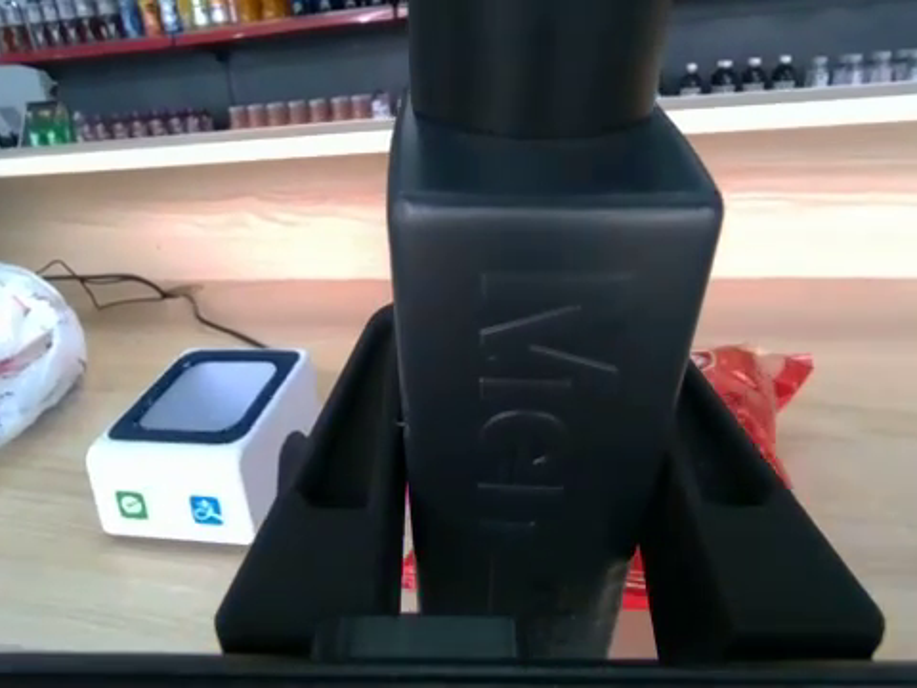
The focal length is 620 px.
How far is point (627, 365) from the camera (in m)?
0.07
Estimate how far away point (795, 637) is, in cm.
6.4
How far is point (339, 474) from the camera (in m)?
0.09
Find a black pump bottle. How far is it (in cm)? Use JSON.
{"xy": [556, 199], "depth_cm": 6.3}
